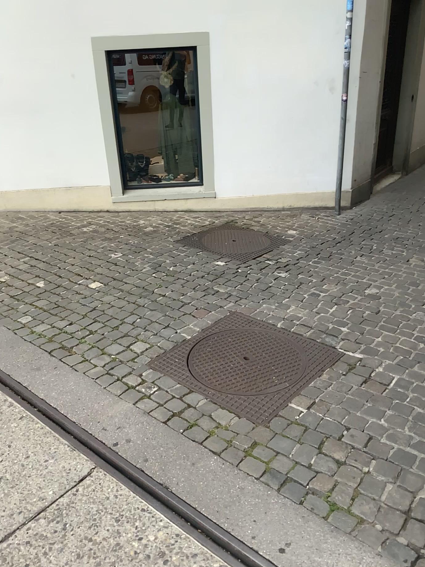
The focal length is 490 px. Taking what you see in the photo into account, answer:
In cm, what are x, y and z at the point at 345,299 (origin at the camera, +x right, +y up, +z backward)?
(94, -11, -347)

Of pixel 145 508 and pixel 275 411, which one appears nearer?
pixel 145 508

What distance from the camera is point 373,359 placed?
272cm

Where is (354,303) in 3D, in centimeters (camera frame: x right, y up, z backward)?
(98, -14, -339)

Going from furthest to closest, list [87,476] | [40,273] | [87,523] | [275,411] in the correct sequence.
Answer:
[40,273], [275,411], [87,476], [87,523]

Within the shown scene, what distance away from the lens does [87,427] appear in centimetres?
224

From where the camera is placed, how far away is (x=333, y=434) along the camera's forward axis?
2176 millimetres

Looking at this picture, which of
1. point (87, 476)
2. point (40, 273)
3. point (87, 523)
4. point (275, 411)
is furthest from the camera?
point (40, 273)

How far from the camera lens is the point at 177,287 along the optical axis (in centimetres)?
366

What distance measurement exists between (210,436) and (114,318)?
1.30 metres

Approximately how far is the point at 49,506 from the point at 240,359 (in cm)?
125

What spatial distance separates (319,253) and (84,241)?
2.16m

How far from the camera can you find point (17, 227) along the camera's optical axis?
497cm

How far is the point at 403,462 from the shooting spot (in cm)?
201

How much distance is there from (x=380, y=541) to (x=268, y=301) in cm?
192

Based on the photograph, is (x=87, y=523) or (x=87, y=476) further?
(x=87, y=476)

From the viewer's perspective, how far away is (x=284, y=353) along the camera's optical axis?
2.82 m

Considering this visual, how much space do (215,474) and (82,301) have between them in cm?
185

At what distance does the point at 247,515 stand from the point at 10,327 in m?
2.04

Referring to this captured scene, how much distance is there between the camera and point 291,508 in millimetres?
1815

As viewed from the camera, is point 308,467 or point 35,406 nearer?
point 308,467

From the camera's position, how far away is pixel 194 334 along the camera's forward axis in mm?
3028

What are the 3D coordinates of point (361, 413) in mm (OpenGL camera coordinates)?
(694, -605, -2293)
